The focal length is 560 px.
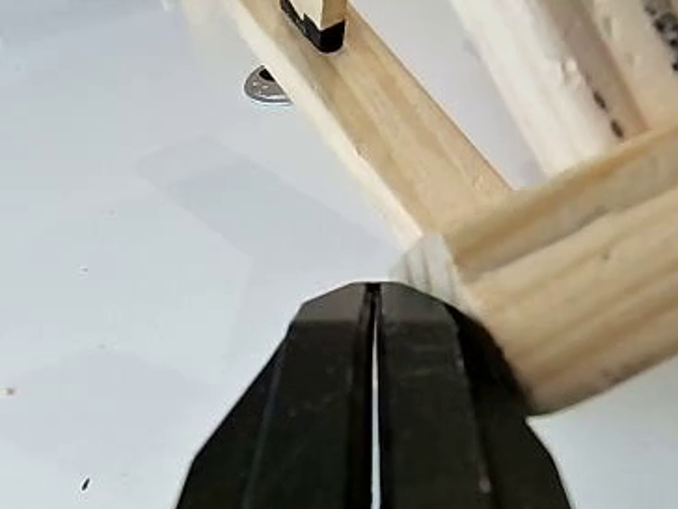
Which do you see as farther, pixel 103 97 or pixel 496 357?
pixel 103 97

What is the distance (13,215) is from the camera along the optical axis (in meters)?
0.299

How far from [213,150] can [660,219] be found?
0.265 m

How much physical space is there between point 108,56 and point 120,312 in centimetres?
27.1

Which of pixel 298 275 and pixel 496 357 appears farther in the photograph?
pixel 298 275

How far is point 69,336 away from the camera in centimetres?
23.0

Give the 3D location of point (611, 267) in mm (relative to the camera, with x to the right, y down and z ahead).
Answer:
(38, 2, 77)

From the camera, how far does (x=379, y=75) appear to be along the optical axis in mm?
174

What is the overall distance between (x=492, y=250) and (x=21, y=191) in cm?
30.7

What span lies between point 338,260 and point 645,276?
16.3cm

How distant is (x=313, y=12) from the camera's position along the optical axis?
0.161m

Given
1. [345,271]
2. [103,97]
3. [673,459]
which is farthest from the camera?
[103,97]

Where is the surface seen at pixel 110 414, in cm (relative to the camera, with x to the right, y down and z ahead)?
(-7.9, 5.6, 20.1)

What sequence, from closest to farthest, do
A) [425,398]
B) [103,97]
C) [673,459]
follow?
[425,398]
[673,459]
[103,97]

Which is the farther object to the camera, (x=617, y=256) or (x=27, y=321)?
(x=27, y=321)

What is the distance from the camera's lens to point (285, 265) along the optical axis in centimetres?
23.8

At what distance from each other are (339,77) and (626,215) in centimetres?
11.4

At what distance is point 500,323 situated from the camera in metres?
0.075

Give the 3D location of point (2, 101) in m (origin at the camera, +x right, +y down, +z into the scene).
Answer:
(-0.231, -0.105, 0.404)

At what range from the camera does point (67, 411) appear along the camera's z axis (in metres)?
0.204

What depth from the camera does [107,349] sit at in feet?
0.727

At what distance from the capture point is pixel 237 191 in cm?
28.2
